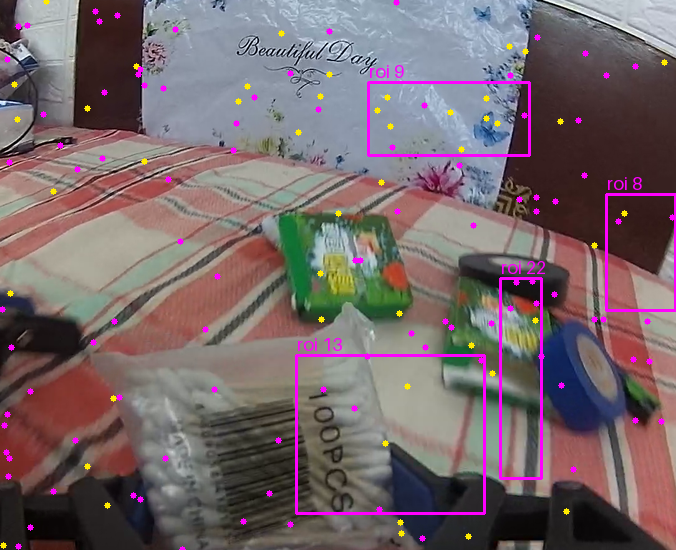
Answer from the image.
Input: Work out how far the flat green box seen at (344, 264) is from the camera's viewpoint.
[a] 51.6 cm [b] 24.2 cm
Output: [b] 24.2 cm
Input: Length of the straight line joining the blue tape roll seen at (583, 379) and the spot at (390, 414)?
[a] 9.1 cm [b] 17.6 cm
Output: [a] 9.1 cm
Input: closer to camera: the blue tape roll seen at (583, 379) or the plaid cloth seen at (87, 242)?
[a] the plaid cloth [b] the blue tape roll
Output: [b] the blue tape roll
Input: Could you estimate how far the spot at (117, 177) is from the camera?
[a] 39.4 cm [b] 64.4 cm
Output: [a] 39.4 cm
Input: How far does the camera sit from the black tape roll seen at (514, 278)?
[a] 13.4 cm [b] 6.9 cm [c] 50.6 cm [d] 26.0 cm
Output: [d] 26.0 cm
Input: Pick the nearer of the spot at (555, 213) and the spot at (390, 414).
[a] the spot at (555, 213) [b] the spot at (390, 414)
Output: [b] the spot at (390, 414)
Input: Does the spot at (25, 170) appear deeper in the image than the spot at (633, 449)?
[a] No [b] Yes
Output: [b] Yes
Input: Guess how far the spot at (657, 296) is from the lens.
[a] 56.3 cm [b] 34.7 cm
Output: [b] 34.7 cm
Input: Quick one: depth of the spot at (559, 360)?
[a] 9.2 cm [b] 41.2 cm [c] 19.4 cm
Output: [c] 19.4 cm
